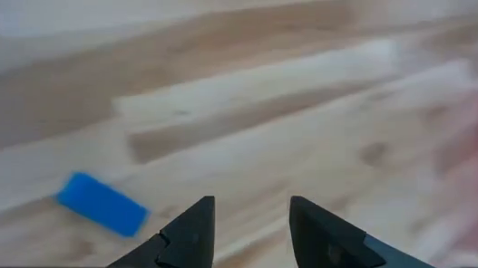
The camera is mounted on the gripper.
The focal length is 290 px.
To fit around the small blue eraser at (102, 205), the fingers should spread 23 mm.
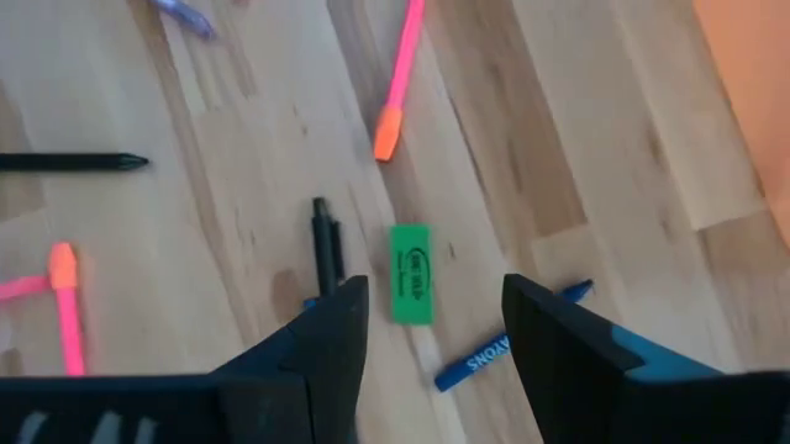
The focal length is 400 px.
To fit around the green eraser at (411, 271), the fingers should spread 20 mm.
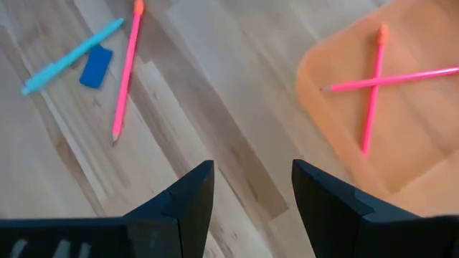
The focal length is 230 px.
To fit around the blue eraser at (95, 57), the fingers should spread 25 mm.
